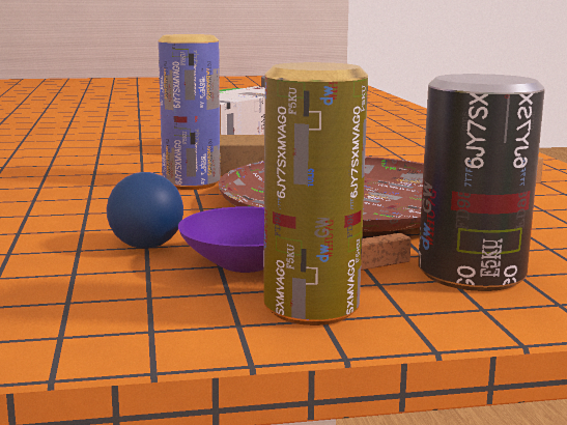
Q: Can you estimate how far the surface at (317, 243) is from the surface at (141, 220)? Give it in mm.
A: 152 millimetres.
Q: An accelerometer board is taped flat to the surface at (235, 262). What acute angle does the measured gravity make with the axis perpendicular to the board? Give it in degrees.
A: 41 deg.
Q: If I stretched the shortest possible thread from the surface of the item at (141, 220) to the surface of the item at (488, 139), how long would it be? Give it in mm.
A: 158 millimetres.
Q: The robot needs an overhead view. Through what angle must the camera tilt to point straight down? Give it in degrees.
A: 74 deg.
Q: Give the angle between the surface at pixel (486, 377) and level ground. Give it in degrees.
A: 90 deg.
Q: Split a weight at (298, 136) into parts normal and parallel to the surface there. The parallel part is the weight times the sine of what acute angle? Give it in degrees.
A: 90 deg.
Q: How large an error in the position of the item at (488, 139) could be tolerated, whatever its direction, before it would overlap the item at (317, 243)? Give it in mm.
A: 58 millimetres.
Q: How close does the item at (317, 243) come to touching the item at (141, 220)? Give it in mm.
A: 99 millimetres.
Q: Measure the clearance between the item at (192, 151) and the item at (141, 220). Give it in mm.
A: 128 millimetres.
